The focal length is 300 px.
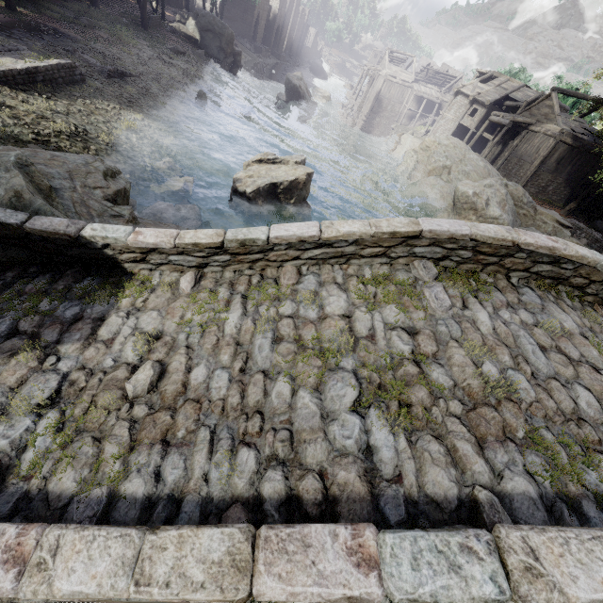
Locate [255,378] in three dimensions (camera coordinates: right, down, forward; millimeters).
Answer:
(-519, 873, 3426)

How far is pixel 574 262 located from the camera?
183 inches

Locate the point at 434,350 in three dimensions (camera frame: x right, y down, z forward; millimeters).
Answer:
(1587, 577, 3588)

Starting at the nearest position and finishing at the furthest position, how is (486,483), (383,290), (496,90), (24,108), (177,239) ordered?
(486,483), (383,290), (177,239), (24,108), (496,90)

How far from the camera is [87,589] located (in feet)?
5.83

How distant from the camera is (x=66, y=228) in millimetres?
4414

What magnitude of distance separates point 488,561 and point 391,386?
64.6 inches

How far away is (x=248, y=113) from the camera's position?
73.4 feet

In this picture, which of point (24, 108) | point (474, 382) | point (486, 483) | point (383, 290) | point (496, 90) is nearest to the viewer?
point (486, 483)

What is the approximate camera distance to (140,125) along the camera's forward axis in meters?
12.6

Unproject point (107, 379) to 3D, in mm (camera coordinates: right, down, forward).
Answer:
(-2254, 905, 3510)

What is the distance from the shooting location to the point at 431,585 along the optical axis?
165 cm

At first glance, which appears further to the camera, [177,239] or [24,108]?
[24,108]

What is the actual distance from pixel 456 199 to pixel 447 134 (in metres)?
29.1

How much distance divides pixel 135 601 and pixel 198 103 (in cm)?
2226

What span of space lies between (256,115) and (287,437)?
2555cm

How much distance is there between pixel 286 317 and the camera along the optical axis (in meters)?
4.06

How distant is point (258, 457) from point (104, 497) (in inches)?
53.7

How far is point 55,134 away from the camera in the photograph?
28.8 ft

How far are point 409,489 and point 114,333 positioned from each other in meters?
3.87

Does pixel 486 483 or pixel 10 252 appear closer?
pixel 486 483

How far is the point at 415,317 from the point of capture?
397 centimetres

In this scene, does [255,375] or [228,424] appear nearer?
[228,424]
